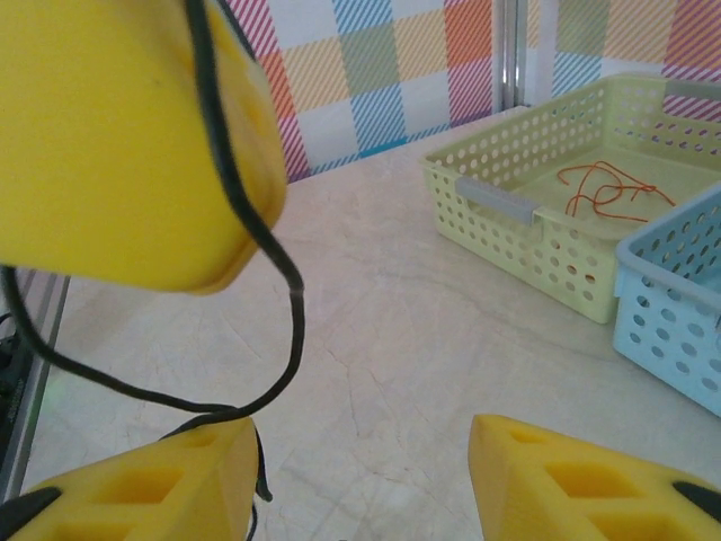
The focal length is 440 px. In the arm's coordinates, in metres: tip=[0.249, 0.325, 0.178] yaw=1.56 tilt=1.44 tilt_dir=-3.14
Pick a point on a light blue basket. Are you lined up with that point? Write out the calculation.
Light blue basket: at (665, 320)
Going straight down, the gripper lands at: (362, 439)
Gap right in the image: about 0.158 m
Gap up in the image: about 0.131 m
Image right, in the arm's axes = (cos(yaw), sin(yaw)) = (cos(1.56), sin(1.56)) = (0.011, 1.000)
Image up, in the arm's axes = (-sin(yaw), cos(yaw)) = (-1.000, 0.011)
Move = gap right * image right + gap up * image up = 0.158 * (0.011, 1.000) + 0.131 * (-1.000, 0.011) = (-0.129, 0.159) m
New position = tip + move = (0.249, 0.325) + (-0.129, 0.159) = (0.120, 0.484) m
Length of the move = sqrt((-0.129)^2 + 0.159^2) = 0.205 m
Lined up (within 0.02 m)? 0.205 >= 0.02, so no
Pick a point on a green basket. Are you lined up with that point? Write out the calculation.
Green basket: at (501, 197)
Going straight down, the gripper lands at: (362, 439)
Gap right in the image: about 0.096 m
Gap up in the image: about 0.242 m
Image right, in the arm's axes = (cos(yaw), sin(yaw)) = (cos(1.56), sin(1.56)) = (0.011, 1.000)
Image up, in the arm's axes = (-sin(yaw), cos(yaw)) = (-1.000, 0.011)
Move = gap right * image right + gap up * image up = 0.096 * (0.011, 1.000) + 0.242 * (-1.000, 0.011) = (-0.241, 0.099) m
New position = tip + move = (0.249, 0.325) + (-0.241, 0.099) = (0.008, 0.424) m
Length of the move = sqrt((-0.241)^2 + 0.099^2) = 0.261 m
Lined up (within 0.02 m)? 0.261 >= 0.02, so no
